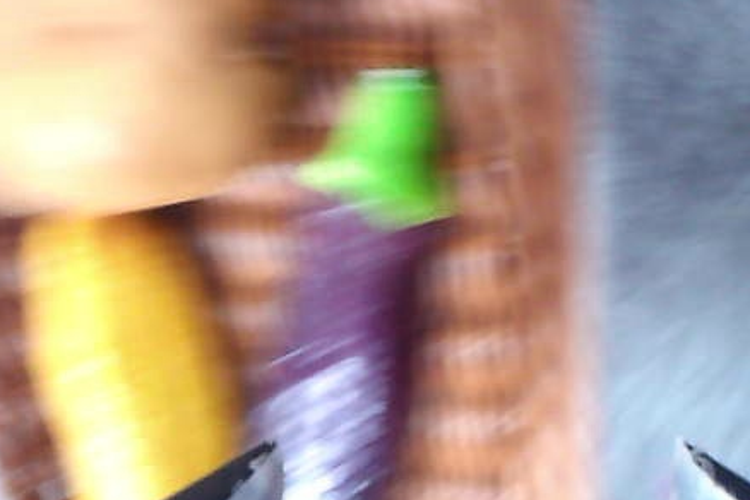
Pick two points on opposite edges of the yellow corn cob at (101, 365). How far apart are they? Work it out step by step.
True span ≈ 5.8 cm
Endpoints: (35, 386), (215, 331)
Span in the image = √((215 - 35)² + (386 - 331)²) = 188 px
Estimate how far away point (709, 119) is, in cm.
15.7
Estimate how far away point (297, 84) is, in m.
0.189
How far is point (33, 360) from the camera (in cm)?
22.7
